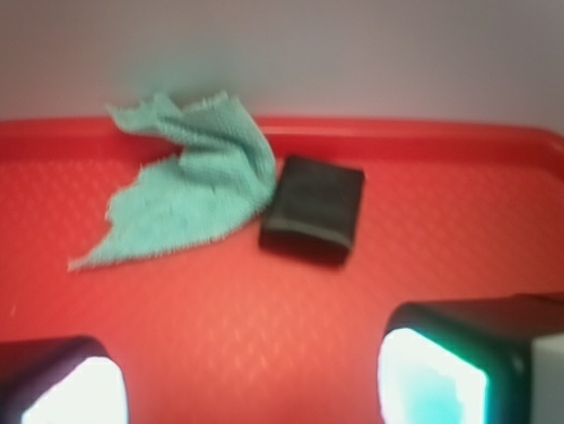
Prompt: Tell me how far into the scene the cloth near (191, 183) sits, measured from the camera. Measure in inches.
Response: About 7.3in.

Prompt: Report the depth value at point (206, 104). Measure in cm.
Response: About 16.4cm.

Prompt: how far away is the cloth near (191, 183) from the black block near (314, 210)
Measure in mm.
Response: About 67mm.

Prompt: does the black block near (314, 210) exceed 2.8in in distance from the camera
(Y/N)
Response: Y.

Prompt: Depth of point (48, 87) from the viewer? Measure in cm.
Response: About 17.7cm.

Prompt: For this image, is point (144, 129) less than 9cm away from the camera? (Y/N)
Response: N.

